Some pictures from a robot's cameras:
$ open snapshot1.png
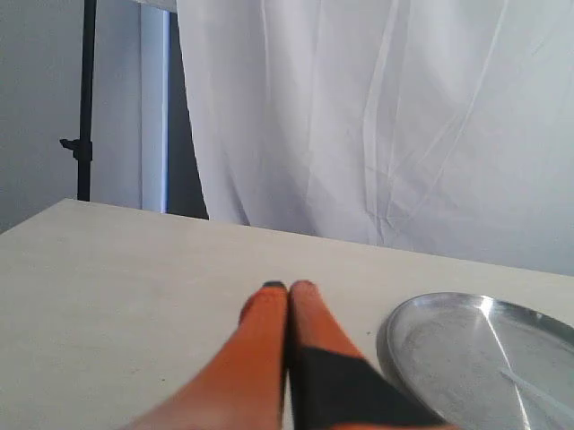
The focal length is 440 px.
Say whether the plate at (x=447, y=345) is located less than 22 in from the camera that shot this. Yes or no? yes
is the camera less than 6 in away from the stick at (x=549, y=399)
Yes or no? no
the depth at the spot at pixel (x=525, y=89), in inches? approximately 26.5 in
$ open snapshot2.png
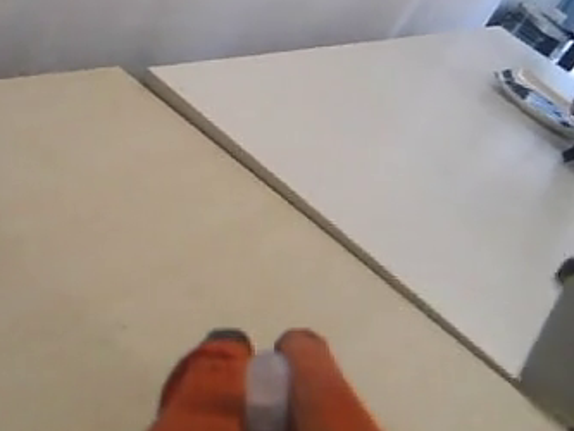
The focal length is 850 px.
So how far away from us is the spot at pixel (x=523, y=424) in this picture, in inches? approximately 30.4 in
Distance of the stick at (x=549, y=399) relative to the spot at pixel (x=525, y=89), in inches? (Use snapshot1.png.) approximately 18.0 in
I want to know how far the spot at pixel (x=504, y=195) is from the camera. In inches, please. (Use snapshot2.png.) approximately 46.4 in
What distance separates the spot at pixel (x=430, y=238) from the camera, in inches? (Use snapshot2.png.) approximately 37.7 in
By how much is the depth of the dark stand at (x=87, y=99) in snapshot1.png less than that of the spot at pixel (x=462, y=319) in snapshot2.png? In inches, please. 4.7 in
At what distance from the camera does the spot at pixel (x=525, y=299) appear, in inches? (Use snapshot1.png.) approximately 22.0 in
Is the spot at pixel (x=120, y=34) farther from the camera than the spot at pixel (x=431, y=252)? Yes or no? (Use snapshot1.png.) yes
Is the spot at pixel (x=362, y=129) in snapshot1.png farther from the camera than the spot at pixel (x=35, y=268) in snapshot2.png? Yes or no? yes
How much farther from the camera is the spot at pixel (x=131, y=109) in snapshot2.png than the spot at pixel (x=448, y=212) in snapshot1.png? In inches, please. 5.1 in
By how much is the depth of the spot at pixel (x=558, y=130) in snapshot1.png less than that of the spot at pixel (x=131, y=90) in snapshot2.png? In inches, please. 9.0 in
